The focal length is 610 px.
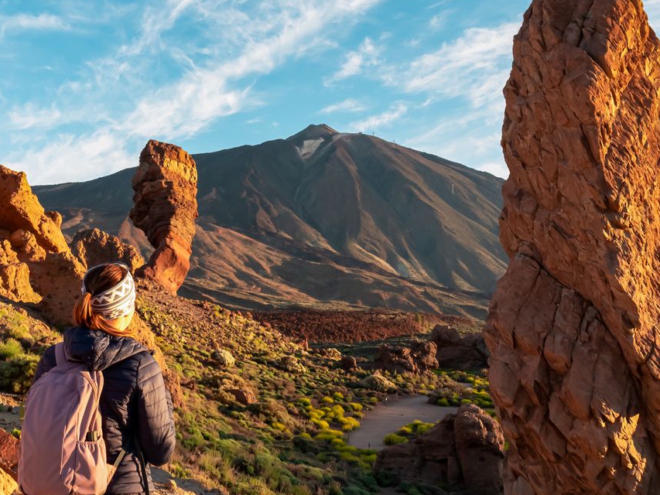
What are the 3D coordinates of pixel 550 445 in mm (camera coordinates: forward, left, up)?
(8329, -2969, -2683)

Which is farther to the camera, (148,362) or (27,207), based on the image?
(27,207)

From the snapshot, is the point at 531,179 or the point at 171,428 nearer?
the point at 171,428

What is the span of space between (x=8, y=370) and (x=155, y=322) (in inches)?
636

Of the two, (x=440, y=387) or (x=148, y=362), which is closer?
(x=148, y=362)

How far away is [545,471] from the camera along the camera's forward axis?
28.5ft

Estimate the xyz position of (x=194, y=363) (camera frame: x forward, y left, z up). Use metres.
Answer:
(24.35, 5.45, -4.69)

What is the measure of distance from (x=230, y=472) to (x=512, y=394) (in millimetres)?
6390

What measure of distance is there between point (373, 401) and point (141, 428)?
85.3 ft

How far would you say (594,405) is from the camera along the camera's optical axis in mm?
7881

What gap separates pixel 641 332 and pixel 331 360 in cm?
2873

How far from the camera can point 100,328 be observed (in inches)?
110

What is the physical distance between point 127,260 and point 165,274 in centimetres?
260

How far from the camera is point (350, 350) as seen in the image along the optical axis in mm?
43556

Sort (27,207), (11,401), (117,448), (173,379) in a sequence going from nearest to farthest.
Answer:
(117,448), (11,401), (173,379), (27,207)

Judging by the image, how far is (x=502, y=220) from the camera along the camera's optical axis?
960 centimetres

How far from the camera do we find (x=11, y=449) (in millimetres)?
5784

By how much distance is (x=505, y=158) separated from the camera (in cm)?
932

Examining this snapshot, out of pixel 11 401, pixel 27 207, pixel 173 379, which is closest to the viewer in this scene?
pixel 11 401

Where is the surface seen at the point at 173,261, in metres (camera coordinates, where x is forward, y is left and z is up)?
(36.29, 9.35, -0.87)

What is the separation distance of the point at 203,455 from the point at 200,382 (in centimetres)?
981

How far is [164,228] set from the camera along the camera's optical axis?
35886 mm

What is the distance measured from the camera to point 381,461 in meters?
17.3
